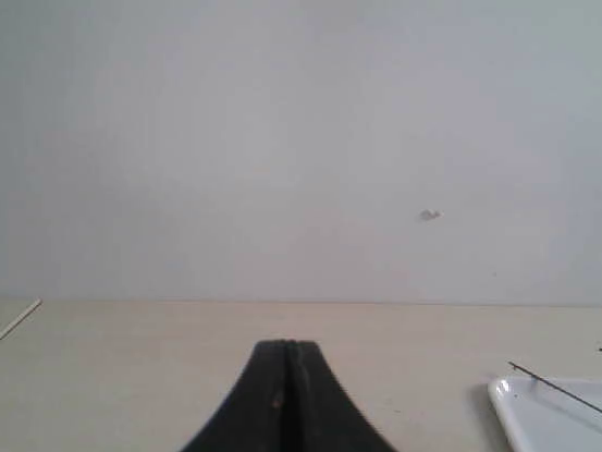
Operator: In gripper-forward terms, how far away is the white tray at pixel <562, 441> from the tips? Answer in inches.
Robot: Roughly 10.4 in.
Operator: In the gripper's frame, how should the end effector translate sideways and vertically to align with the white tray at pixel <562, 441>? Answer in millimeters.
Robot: Shift 230 mm right and 248 mm down.
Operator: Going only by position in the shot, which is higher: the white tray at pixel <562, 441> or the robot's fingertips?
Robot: The robot's fingertips are higher in the shot.
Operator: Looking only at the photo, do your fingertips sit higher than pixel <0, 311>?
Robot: No.
